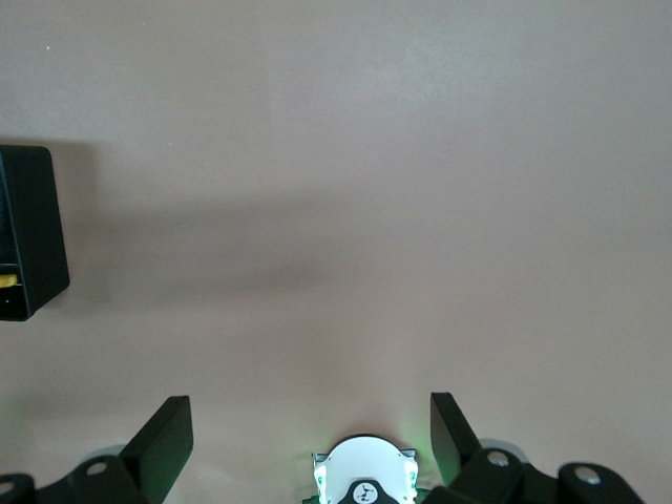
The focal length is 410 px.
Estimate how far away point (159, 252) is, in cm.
63.4
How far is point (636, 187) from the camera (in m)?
0.581
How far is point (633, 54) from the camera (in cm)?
53.1
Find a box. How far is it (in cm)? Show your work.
Pixel: (26, 231)
Edges: (35, 146), (35, 312)
Size in pixels = 312 - 146 = 166 px
Physical size ≈ 23.3 cm
Depth = focal length * physical size / size in pixels = 410 * 23.3 / 166 = 57.5 cm
